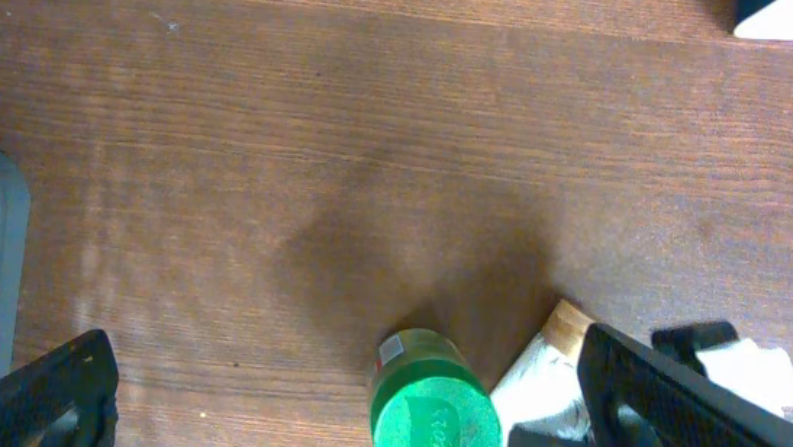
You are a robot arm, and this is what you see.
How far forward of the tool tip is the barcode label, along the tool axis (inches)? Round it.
6
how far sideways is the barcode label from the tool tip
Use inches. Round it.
right by 1
